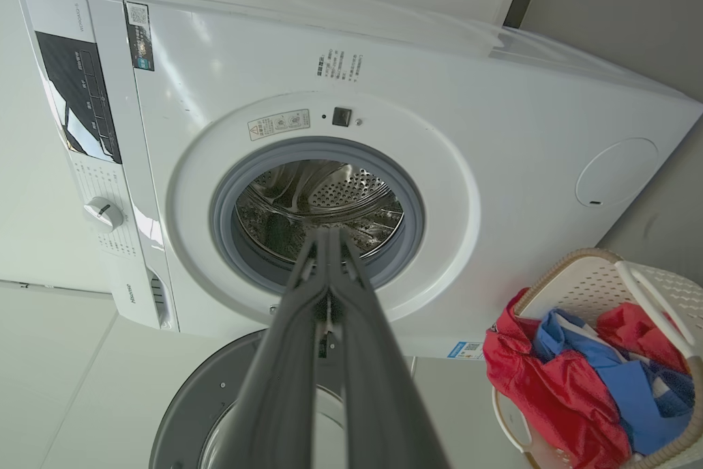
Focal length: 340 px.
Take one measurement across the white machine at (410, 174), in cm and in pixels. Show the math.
True size ~ 81.3 cm
Opposite edges: (64, 144), (635, 195)
Size in pixels = sqrt((635 - 64)**2 + (195 - 144)**2) = 573 px
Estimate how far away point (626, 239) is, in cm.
52.4
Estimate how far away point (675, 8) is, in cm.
47.2
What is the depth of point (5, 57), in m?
0.926
